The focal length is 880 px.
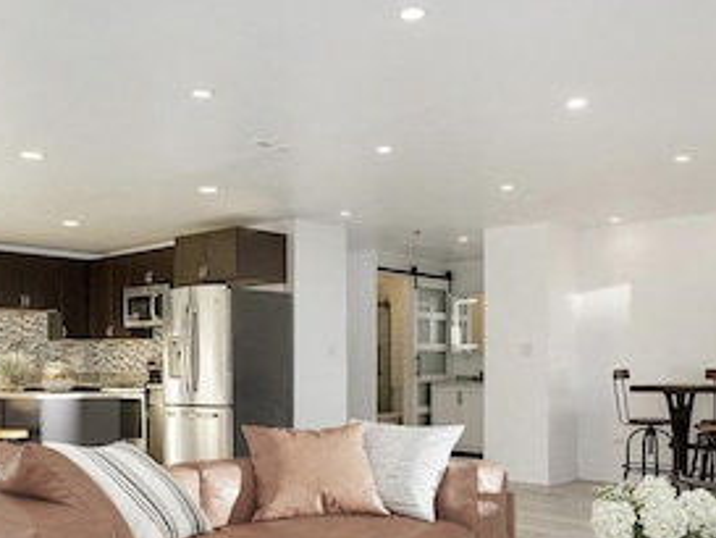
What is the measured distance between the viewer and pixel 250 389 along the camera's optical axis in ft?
25.2

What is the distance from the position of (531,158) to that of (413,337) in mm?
5810

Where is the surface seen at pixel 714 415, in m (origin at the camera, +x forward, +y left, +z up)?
(7.92, -3.14, -1.32)

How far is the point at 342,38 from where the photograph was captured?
148 inches

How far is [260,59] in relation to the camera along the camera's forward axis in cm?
397

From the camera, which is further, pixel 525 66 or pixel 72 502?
pixel 525 66

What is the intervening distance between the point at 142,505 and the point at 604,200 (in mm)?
5411

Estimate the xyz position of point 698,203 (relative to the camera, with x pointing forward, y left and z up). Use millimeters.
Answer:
(7689, -2826, 515)

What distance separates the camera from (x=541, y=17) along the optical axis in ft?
11.8

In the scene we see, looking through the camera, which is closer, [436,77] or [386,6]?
[386,6]

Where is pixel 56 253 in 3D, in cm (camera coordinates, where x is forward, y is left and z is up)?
(980, 340, 17)

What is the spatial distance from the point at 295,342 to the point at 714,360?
12.4 ft

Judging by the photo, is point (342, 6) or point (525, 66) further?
point (525, 66)

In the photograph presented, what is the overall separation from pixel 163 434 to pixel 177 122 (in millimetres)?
3921

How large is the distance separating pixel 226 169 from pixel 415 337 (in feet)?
19.4

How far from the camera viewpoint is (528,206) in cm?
764

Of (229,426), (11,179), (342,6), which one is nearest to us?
(342,6)

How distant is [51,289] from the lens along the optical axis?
31.1ft

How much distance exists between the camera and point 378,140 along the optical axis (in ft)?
17.7

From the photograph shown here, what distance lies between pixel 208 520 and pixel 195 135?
2.52 metres

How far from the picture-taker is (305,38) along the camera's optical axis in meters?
3.74

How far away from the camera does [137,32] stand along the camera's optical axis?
3.65m

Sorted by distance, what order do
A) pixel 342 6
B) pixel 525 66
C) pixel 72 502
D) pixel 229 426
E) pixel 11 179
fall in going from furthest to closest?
pixel 229 426, pixel 11 179, pixel 525 66, pixel 342 6, pixel 72 502
